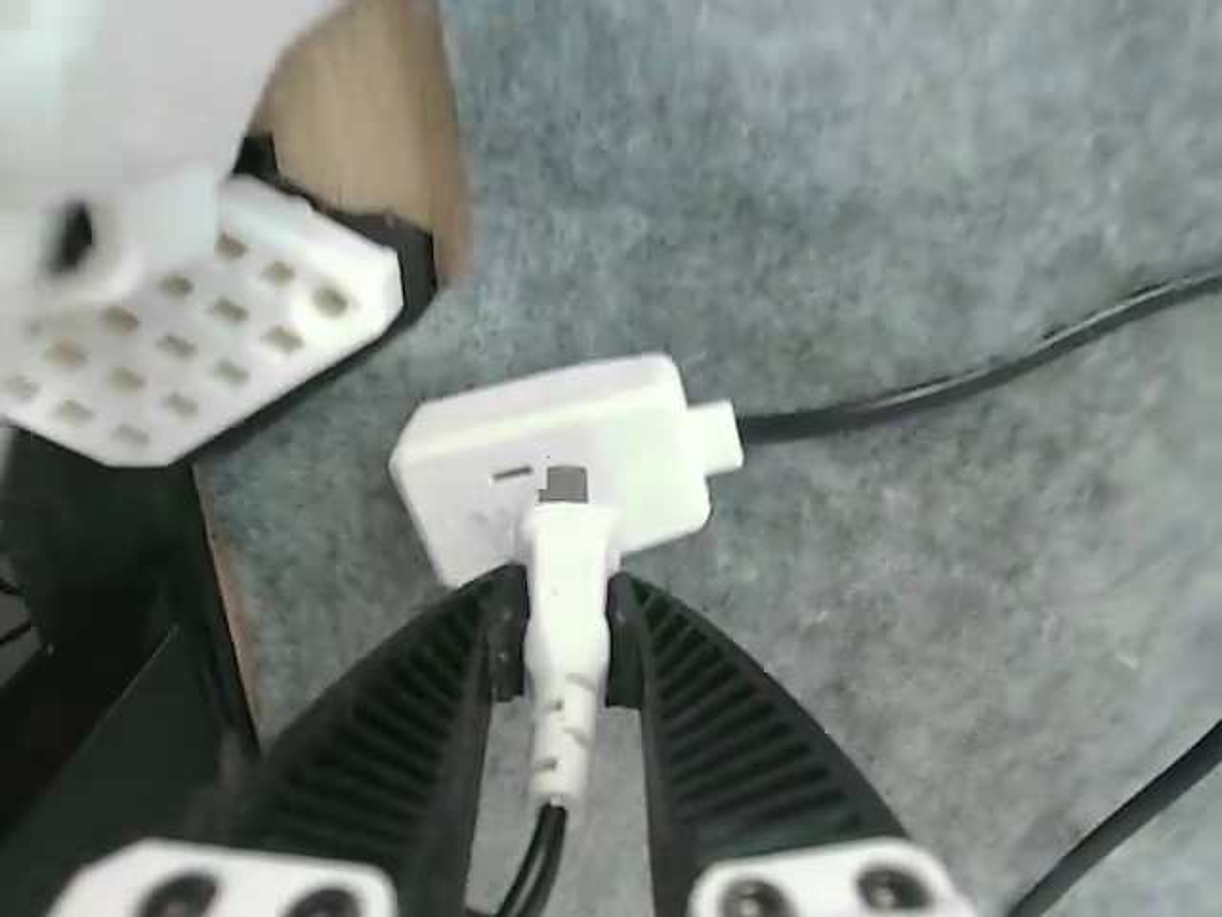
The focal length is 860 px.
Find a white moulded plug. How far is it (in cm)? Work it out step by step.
Pixel: (568, 545)
Endpoints: (557, 806), (567, 503)
Apparent size = sqrt((567 - 557)**2 + (806 - 503)**2) = 303 px
True size ~ 4.3 cm
Distance = focal length * true size / apparent size = 860 * 4.3 / 303 = 12.2 cm
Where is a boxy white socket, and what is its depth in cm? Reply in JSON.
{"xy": [575, 461], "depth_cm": 13.7}
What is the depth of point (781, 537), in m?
0.165
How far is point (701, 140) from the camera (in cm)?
13.5
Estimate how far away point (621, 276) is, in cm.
14.4
